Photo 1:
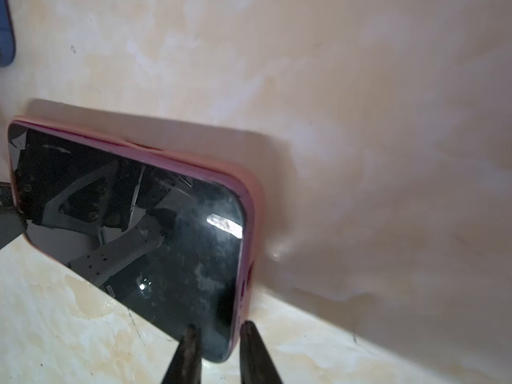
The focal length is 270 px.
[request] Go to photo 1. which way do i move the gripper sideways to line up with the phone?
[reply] Left
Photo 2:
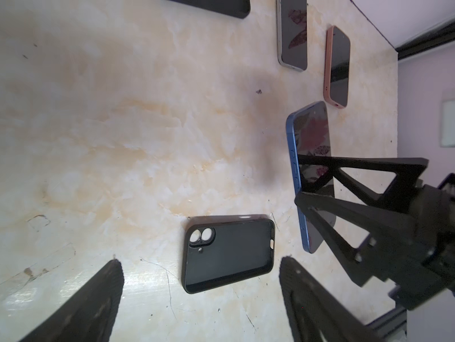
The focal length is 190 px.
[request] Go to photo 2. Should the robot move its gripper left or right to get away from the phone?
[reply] Left
